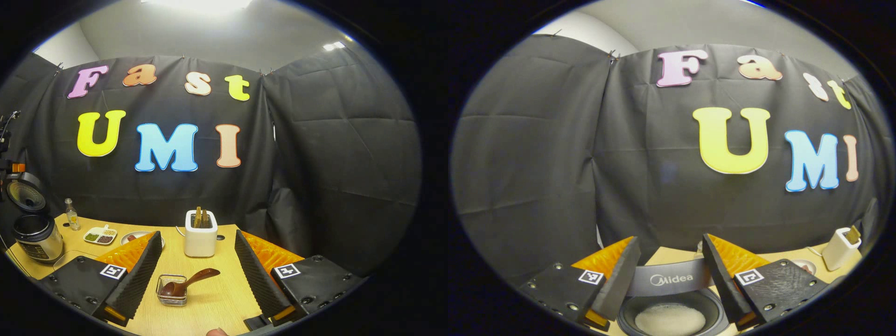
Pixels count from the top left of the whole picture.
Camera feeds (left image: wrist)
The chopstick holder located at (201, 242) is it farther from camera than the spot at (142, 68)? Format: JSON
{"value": false}
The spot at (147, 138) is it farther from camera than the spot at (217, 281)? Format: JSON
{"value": true}
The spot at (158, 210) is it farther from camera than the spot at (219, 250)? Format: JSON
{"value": true}
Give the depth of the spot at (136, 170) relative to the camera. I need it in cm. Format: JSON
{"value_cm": 77.4}
